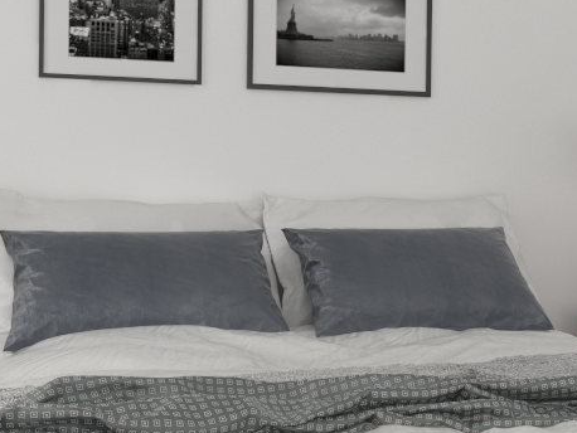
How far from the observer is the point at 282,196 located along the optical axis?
13.2ft

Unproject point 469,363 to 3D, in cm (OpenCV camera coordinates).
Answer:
(48, 39, 296)

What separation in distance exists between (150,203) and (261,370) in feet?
4.16

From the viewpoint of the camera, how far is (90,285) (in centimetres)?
331

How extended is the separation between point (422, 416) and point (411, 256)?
1.41 metres

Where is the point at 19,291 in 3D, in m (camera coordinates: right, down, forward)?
(-0.77, 0.22, 3.36)

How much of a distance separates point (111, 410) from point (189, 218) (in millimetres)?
1682

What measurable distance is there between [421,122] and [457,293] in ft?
3.02

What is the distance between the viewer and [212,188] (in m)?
4.06

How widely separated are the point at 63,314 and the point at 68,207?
0.53m

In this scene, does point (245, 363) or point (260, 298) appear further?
point (260, 298)

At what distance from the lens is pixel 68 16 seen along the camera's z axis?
3.90 meters

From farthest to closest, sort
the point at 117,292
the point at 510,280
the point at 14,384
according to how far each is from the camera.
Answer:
the point at 510,280 → the point at 117,292 → the point at 14,384

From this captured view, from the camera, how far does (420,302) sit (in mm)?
3547

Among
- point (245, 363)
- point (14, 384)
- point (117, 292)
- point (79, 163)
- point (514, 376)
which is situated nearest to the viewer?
point (514, 376)

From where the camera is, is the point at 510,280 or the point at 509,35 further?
the point at 509,35

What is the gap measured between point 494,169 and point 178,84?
128cm

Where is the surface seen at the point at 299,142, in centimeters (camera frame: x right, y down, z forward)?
(4, -27, 414)

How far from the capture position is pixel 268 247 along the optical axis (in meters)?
4.02

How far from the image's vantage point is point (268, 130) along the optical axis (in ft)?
13.5

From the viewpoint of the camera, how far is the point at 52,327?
3.24 m

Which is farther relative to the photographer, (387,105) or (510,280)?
(387,105)

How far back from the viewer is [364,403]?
2299mm
